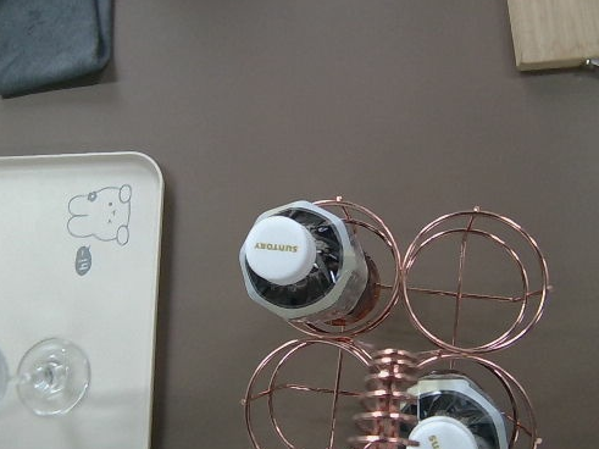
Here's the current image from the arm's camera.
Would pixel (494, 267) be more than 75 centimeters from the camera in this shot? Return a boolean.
False
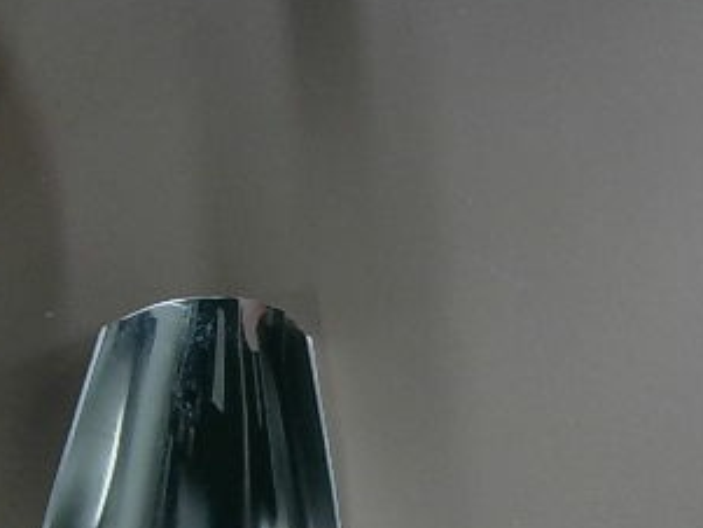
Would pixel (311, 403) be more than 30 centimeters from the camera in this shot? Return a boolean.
True
